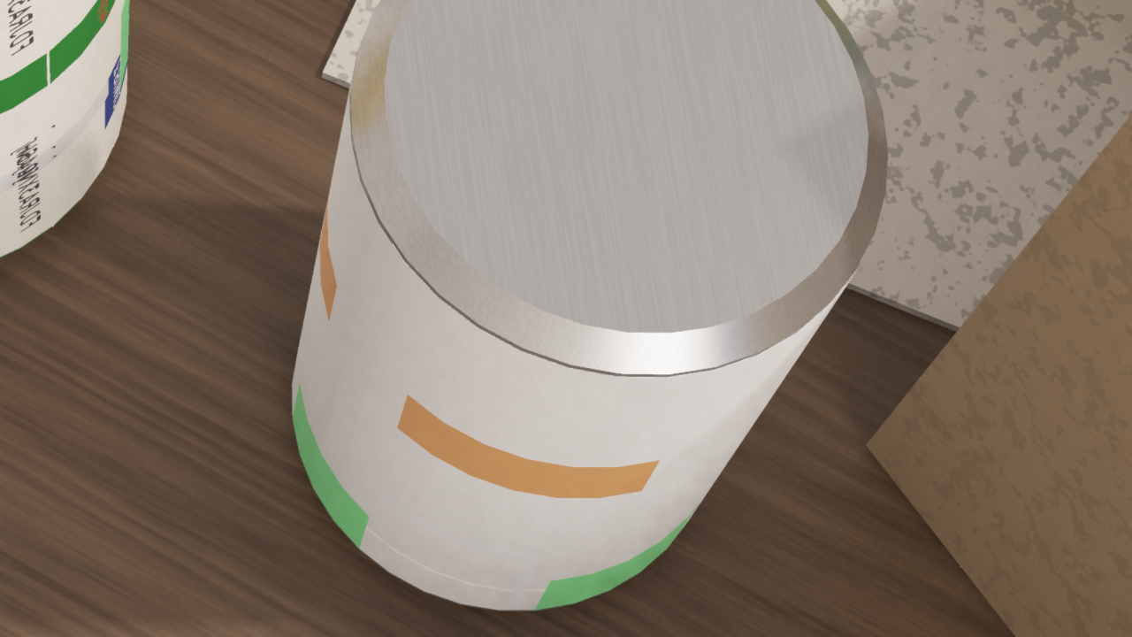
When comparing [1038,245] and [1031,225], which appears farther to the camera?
[1031,225]

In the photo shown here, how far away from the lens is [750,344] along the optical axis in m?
0.31

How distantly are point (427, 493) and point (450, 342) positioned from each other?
0.05 metres

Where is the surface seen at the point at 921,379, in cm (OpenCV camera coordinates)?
(5.9, 1.0, 39.9)

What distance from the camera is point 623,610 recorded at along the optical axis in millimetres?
407

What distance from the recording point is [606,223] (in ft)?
1.02

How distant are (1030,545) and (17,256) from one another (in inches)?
7.06

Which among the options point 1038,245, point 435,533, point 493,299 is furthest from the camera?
point 435,533

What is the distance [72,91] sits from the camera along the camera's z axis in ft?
1.24

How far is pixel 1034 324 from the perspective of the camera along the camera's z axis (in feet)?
1.19

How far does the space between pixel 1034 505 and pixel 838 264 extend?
90 mm

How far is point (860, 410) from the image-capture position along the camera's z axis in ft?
1.42

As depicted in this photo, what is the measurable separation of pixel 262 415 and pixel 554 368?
113 mm

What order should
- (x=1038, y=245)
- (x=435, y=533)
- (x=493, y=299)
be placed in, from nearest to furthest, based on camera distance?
1. (x=493, y=299)
2. (x=1038, y=245)
3. (x=435, y=533)

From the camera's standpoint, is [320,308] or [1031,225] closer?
[320,308]

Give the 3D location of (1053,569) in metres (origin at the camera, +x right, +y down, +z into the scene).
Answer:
(0.080, 0.041, 0.394)

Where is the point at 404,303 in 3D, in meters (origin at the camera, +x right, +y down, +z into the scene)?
(-0.021, -0.002, 0.318)

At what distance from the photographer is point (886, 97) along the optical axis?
0.46 m

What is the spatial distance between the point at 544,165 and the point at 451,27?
0.92 inches

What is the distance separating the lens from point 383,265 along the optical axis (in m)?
0.32

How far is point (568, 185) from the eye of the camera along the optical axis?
0.31 meters

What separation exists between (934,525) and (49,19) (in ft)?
0.58
